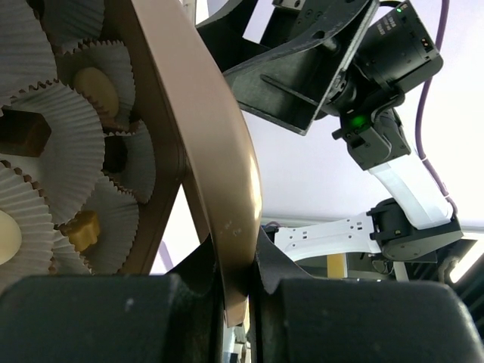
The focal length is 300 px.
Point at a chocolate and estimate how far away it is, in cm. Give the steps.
Position in the image: (26, 131)
Opposite edges: (22, 156), (27, 112)
Apparent size = √((27 − 22)² + (156 − 112)²) = 44 px
Actual size ≈ 2.3 cm
Distance = focal length × actual size ÷ apparent size = 300 × 2.3 ÷ 44 = 15.7 cm
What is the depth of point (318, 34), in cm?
19.2
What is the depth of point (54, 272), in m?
0.17
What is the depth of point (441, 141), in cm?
72.0
